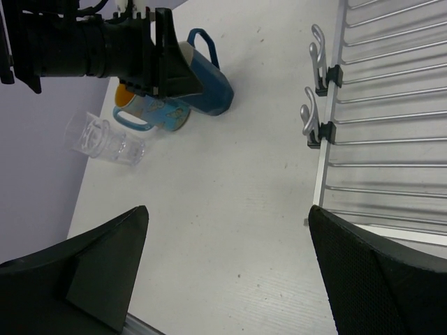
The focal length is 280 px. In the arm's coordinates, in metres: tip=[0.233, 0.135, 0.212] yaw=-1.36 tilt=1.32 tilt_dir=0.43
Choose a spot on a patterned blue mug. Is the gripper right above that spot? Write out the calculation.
Patterned blue mug: at (151, 112)
Going straight down, the gripper lands at: (346, 240)
Gap right in the picture ≈ -0.275 m
Gap up in the picture ≈ 0.232 m
Picture right, in the arm's axes = (cos(yaw), sin(yaw)) = (cos(-1.36), sin(-1.36)) = (0.209, -0.978)
Picture up, in the arm's axes = (-sin(yaw), cos(yaw)) = (0.978, 0.209)
Move = gap right × picture right + gap up × picture up = -0.275 × (0.209, -0.978) + 0.232 × (0.978, 0.209) = (0.169, 0.317) m
New position = tip + move = (0.233, 0.135) + (0.169, 0.317) = (0.402, 0.452) m
Distance to move = √(0.169² + 0.317²) = 0.359 m
Lined up (within 0.02 m)? 0.359 ≥ 0.02, so no
